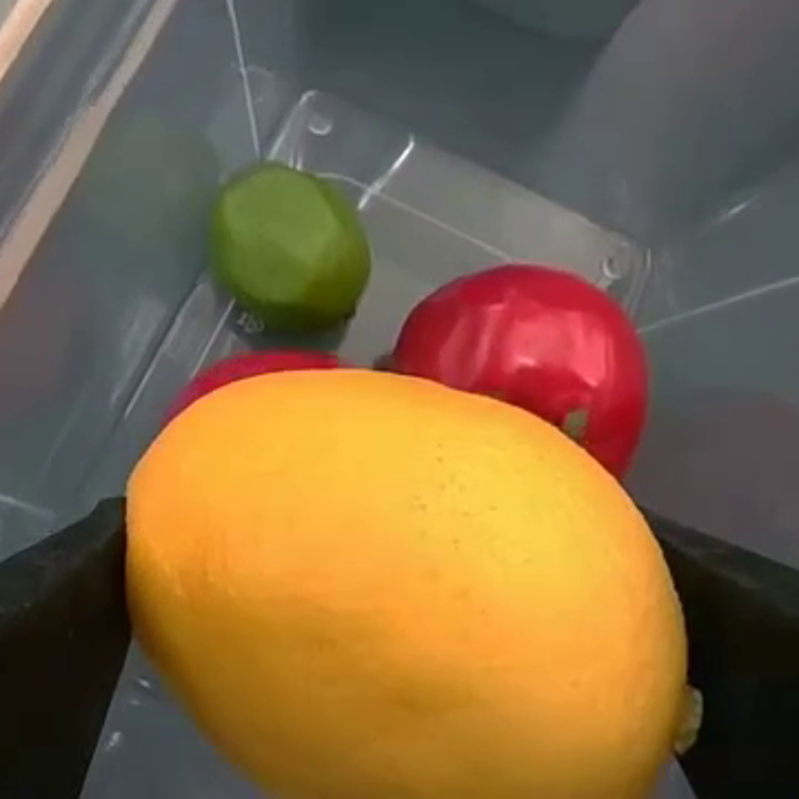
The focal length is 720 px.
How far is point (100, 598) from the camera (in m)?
0.088
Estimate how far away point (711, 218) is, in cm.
24.0
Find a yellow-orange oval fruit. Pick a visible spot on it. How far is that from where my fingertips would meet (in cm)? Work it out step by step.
Where the fingertips would meet: at (375, 531), depth ≈ 11.0 cm
Yellow-orange oval fruit: at (402, 578), depth ≈ 7.5 cm
Ahead = object depth - fingertip depth = 7.5 - 11.0 = -3.5 cm
Right of the fingertips ≈ 0.0 cm
Down from the fingertips ≈ -0.1 cm
Straight-line distance = √(ahead² + right² + down²) = √((-3.5)² + 0.0² + (-0.1)²) = 3.5 cm
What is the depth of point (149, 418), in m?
0.229
